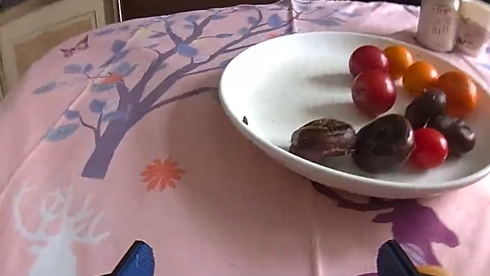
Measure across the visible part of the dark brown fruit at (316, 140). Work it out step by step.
True span: about 4.3 cm
Edge pixels: (290, 147), (354, 131)
Span in the image = sqrt((354 - 290)^2 + (147 - 131)^2) = 66 px
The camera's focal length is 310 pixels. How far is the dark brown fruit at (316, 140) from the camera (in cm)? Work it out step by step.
Distance = focal length * true span / span in the image = 310 * 4.3 / 66 = 20.2 cm
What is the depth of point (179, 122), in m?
0.27
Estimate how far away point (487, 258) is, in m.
0.16
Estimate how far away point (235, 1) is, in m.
1.02
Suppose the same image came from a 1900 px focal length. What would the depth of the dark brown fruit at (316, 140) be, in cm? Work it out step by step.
Distance = focal length * true span / span in the image = 1900 * 4.3 / 66 = 123.8 cm
